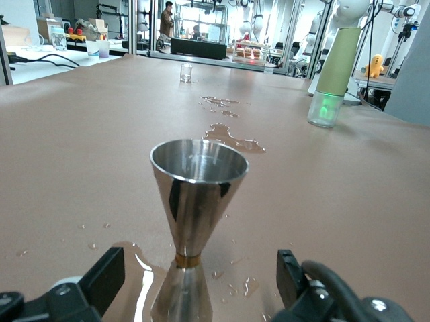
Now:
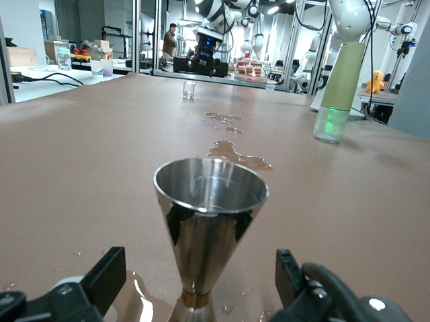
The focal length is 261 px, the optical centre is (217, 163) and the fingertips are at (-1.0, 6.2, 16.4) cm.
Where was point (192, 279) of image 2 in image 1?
[183, 242]
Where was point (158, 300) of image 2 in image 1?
[155, 267]
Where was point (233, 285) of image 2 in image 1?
[223, 255]
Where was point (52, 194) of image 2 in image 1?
[54, 174]
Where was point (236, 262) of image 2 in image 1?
[226, 236]
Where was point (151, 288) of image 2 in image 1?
[149, 256]
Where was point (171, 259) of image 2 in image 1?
[167, 232]
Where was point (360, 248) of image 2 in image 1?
[345, 226]
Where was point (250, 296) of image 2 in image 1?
[238, 264]
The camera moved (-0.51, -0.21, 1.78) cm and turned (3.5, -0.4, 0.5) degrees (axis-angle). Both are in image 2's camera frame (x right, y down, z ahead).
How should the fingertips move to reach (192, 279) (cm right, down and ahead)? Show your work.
In image 1: (183, 242)
Lens distortion: small
Corrected for the turn = (183, 242) rotated by (-3.5, 0.4, -0.5) degrees = (185, 260)
Disparity in y = 260 - 279 = -19 px
Pixels from centre = 260 - 163 = 97 px
Depth = (focal length * move down - pixels from centre * move ahead) / disparity = (261 * (-0.21) - 97 * 1.78) / (-19) = (-54.81 - 172.66) / (-19) = -227.47 / (-19) = 12.0 cm
Right of the camera = (x - centre x) * depth / focal length = (192 - 217) * 12.0 / 261 = -1.1 cm
Down from the camera = (y - centre y) * depth / focal length = (279 - 163) * 12.0 / 261 = 5.3 cm
From the fingertips = (right, down, depth) - fingertips = (-1.1, 5.3, 12.0) - (-1.0, 6.2, 16.4) = (-0.1, -0.9, -4.4) cm
Between the fingers? maybe
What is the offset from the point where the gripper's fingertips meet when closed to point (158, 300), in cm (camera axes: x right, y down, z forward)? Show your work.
In image 1: (155, 267)
Lens distortion: small
Corrected for the turn = (155, 267) rotated by (-3.5, 0.4, -0.5) degrees = (156, 286)
Disparity in y = 286 - 300 = -14 px
Pixels from centre = 286 - 163 = 123 px
Depth = (focal length * move down - pixels from centre * move ahead) / disparity = (261 * (-0.21) - 123 * 1.78) / (-14) = (-54.81 - 218.94) / (-14) = -273.75 / (-14) = 19.6 cm
Right of the camera = (x - centre x) * depth / focal length = (158 - 217) * 19.6 / 261 = -4.4 cm
Down from the camera = (y - centre y) * depth / focal length = (300 - 163) * 19.6 / 261 = 10.3 cm
From the fingertips = (right, down, depth) - fingertips = (-4.4, 10.3, 19.6) - (-1.0, 6.2, 16.4) = (-3.4, 4.1, 3.2) cm
Between the fingers? no
